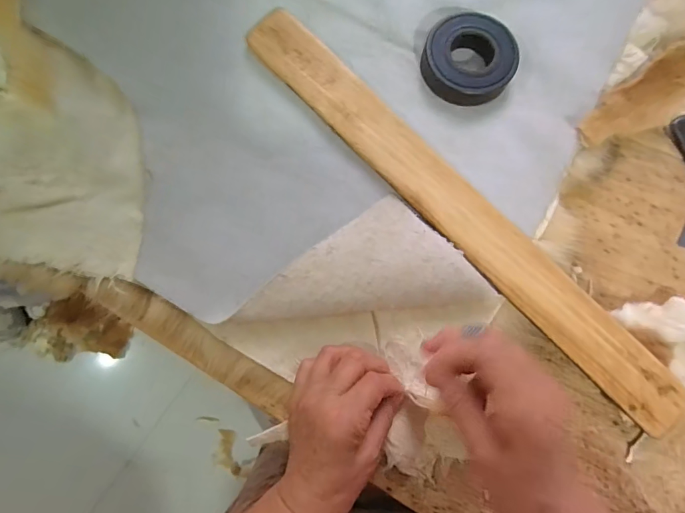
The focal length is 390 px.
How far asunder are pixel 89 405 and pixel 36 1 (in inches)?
45.90

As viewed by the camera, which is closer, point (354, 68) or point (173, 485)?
point (354, 68)

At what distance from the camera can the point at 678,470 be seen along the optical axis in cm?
33.9

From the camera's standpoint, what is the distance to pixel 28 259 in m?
0.342

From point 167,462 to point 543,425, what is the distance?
47.39 inches

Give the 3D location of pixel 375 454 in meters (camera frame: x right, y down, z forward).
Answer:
(0.024, 0.143, 0.292)

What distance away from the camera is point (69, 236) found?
34.9 cm

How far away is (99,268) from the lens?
1.123 ft

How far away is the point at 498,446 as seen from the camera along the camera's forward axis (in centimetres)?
22.8

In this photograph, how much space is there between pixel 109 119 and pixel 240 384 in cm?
27.1

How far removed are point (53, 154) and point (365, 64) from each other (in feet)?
1.009

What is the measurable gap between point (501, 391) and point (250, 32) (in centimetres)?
37.2

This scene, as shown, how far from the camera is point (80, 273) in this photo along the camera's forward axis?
339 millimetres

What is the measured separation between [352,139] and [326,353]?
0.190m

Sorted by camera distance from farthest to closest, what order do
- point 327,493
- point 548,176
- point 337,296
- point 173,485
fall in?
point 173,485, point 548,176, point 337,296, point 327,493

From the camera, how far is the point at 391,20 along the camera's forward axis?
388 mm

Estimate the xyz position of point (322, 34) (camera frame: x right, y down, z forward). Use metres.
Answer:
(-0.020, -0.220, 0.381)

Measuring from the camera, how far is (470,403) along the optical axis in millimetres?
239

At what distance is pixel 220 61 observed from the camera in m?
0.377

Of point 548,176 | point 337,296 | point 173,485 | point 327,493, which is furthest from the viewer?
point 173,485

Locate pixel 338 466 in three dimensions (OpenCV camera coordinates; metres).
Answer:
(-0.003, 0.142, 0.273)

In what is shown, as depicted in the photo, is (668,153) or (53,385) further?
(53,385)
